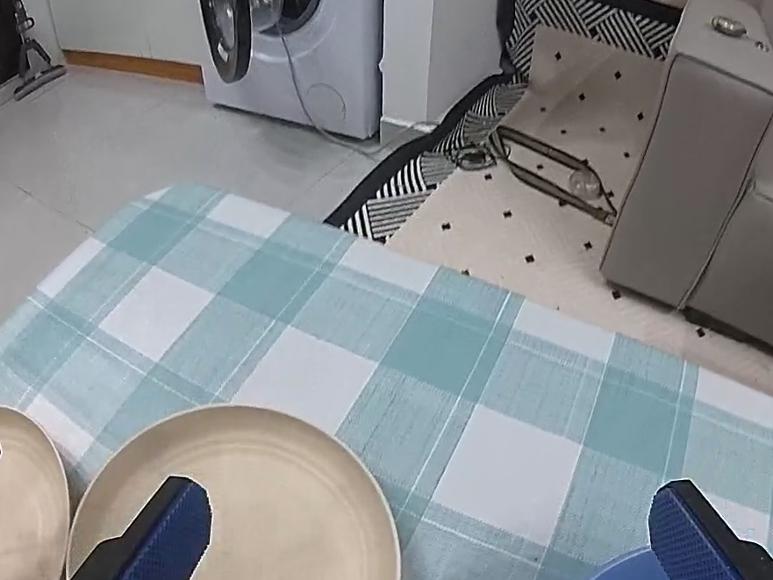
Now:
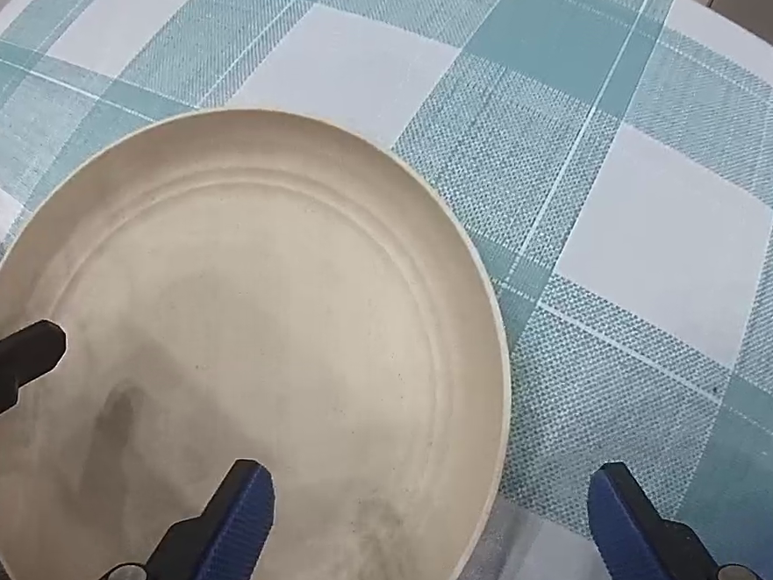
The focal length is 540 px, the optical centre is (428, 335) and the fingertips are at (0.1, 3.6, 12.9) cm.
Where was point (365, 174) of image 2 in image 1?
[317, 445]
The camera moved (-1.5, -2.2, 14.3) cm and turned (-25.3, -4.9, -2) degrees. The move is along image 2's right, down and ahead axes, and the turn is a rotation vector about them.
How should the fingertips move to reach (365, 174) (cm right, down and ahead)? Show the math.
In image 1: (317, 445)
Lens distortion: too large to triangulate
Depth by eye ≈ 17.1 cm
Right of the camera ≈ -2.1 cm
Down from the camera ≈ -5.3 cm
From the fingertips = (right, down, depth) − fingertips = (-2.1, -5.3, 17.1) − (0.1, 3.6, 12.9) = (-2.2, -8.9, 4.2) cm
Between the fingers? no
